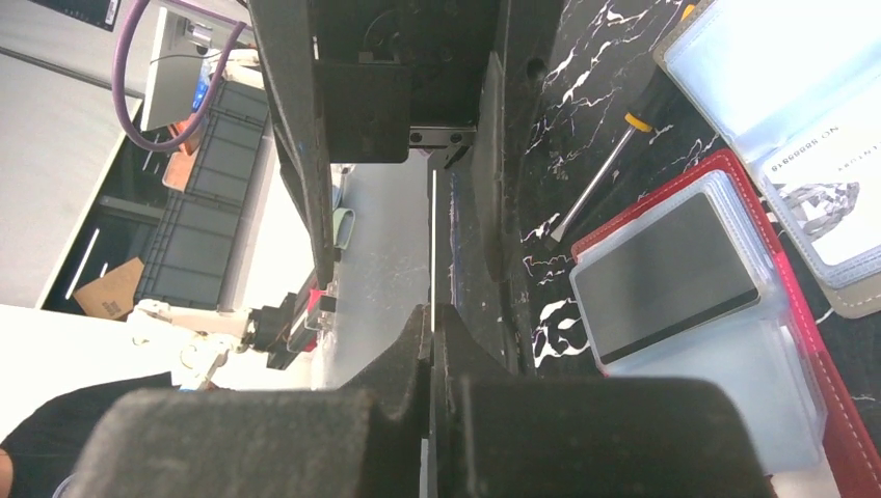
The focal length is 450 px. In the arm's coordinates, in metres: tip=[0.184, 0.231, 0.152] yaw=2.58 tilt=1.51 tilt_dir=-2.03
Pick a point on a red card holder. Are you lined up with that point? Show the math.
Red card holder: at (852, 453)
Spot straight below the gripper: (662, 368)
Offset right in the picture ≈ 0.052 m
Offset up in the picture ≈ -0.043 m
Picture right, in the arm's axes = (cos(yaw), sin(yaw)) = (cos(2.58), sin(2.58)) = (-0.846, 0.533)
Picture up, in the arm's axes = (-sin(yaw), cos(yaw)) = (-0.533, -0.846)
Move = offset right · picture right + offset up · picture up = 0.052 · (-0.846, 0.533) + (-0.043) · (-0.533, -0.846) = (-0.021, 0.064) m
New position = tip + move = (0.184, 0.231) + (-0.021, 0.064) = (0.163, 0.295) m
Distance to move = √((-0.021)² + 0.064²) = 0.067 m
Lined up (within 0.02 m)? 0.067 ≥ 0.02, so no
